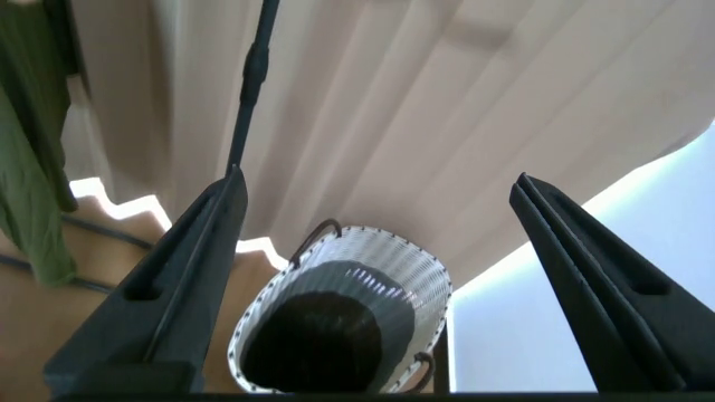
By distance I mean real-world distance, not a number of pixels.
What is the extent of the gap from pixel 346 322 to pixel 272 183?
470 millimetres

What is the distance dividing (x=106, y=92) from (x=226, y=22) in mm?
339

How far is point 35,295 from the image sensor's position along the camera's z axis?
2.853ft

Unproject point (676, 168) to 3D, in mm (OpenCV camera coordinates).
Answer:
(670, -77, 767)

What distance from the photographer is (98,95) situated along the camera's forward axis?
31.29 inches

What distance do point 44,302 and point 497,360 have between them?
3.802 feet

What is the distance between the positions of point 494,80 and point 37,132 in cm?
82.9

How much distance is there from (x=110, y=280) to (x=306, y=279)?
0.518 meters

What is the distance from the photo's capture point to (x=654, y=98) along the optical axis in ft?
2.435

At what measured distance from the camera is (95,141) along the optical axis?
0.910 meters

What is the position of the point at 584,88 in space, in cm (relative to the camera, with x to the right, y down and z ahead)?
(46.6, -23.8, 74.9)

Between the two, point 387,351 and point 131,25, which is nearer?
point 131,25

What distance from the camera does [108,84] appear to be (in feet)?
2.547

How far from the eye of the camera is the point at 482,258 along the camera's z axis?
1173mm

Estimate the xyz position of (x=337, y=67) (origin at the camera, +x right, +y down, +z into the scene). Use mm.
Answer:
(-40, -278, 743)

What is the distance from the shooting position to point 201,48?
0.715 meters

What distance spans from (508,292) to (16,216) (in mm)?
1136

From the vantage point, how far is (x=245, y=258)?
1.131 metres

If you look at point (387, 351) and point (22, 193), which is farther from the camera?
point (387, 351)

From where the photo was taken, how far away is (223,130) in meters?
0.873
